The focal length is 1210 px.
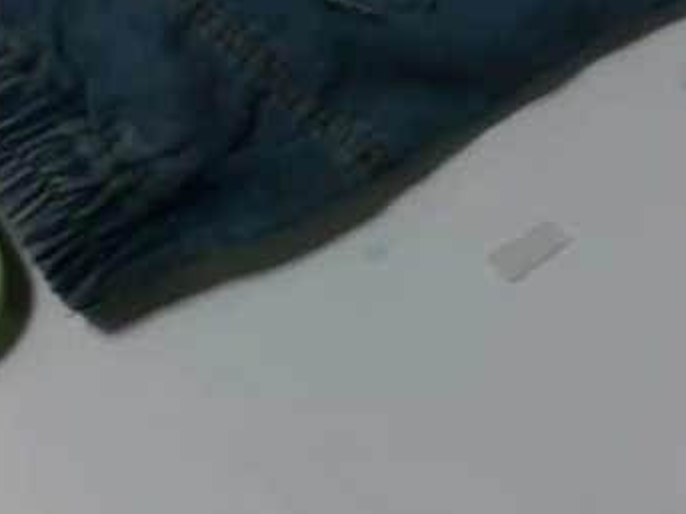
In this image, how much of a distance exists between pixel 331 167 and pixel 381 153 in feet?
0.07

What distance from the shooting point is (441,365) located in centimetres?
39.6

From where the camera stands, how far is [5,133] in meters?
0.40

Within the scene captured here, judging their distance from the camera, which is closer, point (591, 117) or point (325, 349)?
point (325, 349)

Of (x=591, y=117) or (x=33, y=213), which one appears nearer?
(x=33, y=213)

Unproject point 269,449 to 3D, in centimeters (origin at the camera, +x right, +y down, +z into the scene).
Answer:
(-2.3, 6.0, 37.9)

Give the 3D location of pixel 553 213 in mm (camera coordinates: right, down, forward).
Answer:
(74, -16, 429)

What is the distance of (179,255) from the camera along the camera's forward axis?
400 mm

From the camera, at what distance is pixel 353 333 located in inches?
15.82

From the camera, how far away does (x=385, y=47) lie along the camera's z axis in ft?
1.45

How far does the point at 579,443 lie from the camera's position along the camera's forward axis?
0.38 metres

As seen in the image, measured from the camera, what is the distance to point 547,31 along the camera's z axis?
45.9 centimetres

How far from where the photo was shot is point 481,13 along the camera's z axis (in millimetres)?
457

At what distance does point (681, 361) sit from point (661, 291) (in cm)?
2.7

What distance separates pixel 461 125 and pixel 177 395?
0.475ft

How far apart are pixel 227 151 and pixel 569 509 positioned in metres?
0.16

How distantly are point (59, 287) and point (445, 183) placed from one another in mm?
140

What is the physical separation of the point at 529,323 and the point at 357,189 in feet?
0.25

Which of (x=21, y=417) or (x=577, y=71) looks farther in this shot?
(x=577, y=71)

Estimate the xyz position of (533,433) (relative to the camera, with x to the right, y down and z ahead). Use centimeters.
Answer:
(6.1, 5.6, 38.4)

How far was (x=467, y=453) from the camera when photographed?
38.0cm
